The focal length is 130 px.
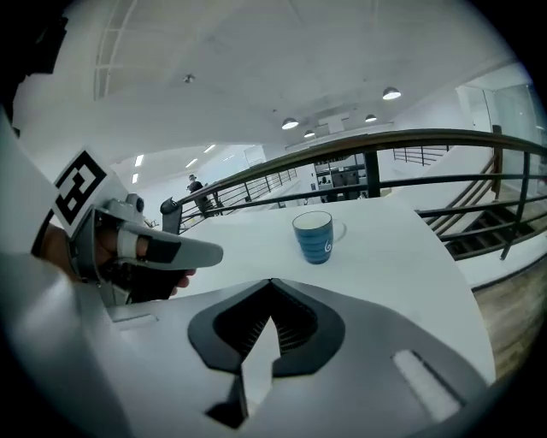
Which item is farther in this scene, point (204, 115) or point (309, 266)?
point (204, 115)

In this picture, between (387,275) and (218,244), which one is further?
(218,244)

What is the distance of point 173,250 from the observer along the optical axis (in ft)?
0.32

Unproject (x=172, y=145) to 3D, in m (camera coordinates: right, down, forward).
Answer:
(-2.184, -1.543, 2.159)

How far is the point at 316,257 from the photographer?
24.2 centimetres

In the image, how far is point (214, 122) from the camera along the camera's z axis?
8.398 ft

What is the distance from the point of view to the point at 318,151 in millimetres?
566

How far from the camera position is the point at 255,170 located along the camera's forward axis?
76.9cm

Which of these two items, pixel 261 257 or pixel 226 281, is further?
pixel 261 257

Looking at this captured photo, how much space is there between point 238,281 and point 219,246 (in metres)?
0.18

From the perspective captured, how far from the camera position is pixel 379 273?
0.18 m

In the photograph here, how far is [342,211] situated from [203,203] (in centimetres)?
127.6

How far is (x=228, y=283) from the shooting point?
0.28 metres

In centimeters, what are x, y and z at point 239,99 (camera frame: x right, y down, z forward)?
(-84.8, -296.7, 253.8)

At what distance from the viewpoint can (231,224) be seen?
0.68m

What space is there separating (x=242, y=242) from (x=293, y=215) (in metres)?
0.24

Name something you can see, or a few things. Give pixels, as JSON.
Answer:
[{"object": "dark railing", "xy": [410, 136]}]

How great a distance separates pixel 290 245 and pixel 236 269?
0.16 meters
